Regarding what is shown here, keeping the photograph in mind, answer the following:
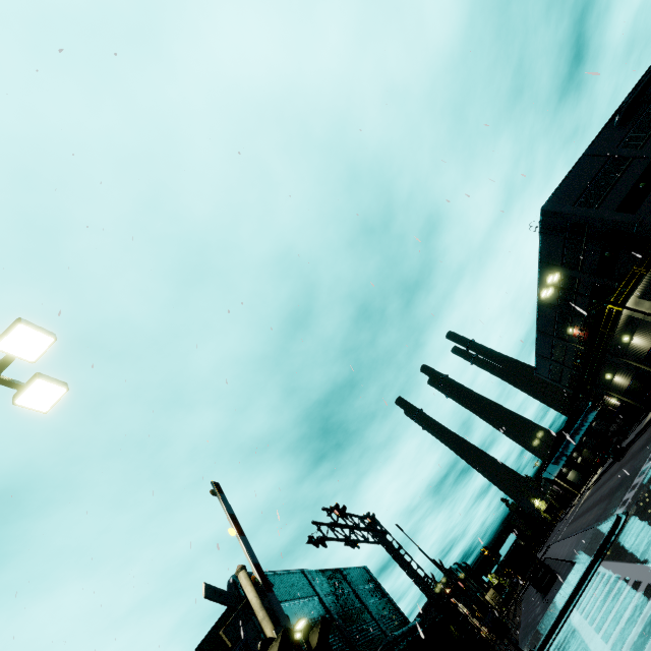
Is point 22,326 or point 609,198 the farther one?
point 609,198

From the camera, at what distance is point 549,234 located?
33781 mm

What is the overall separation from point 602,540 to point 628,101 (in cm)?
4126

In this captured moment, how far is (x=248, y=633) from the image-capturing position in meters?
22.6

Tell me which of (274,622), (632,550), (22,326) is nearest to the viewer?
(274,622)

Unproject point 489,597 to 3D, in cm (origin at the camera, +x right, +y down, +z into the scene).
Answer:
(3735, 6186, 7400)

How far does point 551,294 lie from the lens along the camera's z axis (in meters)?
41.5

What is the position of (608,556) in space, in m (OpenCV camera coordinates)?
(12.19, 9.96, 14.01)

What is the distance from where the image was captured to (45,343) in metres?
6.52

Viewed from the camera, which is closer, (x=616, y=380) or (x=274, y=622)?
(x=274, y=622)

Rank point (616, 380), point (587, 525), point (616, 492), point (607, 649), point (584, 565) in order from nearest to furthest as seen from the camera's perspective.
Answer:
point (607, 649), point (584, 565), point (616, 492), point (587, 525), point (616, 380)

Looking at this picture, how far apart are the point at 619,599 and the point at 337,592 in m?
31.3

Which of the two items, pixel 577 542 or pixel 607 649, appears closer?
pixel 607 649

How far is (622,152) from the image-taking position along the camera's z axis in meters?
31.5

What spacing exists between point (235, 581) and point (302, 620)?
6315mm

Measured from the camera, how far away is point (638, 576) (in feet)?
30.5

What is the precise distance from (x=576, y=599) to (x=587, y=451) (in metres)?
78.9

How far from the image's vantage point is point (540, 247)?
120 ft

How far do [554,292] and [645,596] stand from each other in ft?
133

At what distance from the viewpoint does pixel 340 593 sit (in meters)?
33.5

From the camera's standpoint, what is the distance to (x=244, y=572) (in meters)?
5.97

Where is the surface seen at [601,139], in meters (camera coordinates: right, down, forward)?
(28.50, -19.16, 33.59)

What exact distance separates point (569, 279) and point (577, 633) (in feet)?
119
